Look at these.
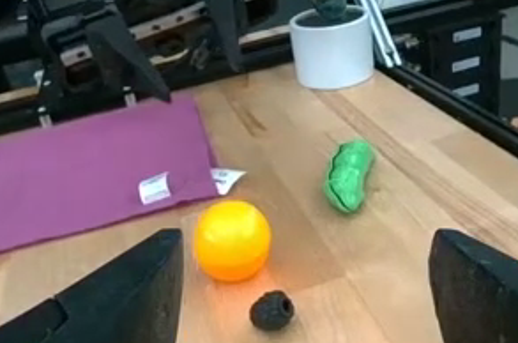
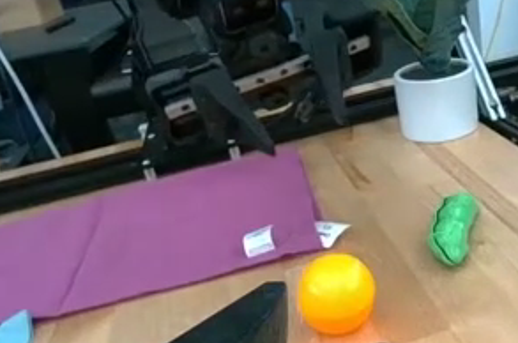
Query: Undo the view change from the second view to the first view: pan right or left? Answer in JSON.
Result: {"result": "left"}
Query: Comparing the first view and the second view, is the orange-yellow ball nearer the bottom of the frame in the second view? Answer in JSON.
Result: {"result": "yes"}
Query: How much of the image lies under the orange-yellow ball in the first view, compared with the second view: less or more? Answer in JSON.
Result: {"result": "more"}
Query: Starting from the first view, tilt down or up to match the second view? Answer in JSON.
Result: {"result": "up"}
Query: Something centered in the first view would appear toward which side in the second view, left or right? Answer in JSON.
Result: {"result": "right"}
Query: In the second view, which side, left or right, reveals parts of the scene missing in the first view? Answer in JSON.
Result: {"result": "left"}
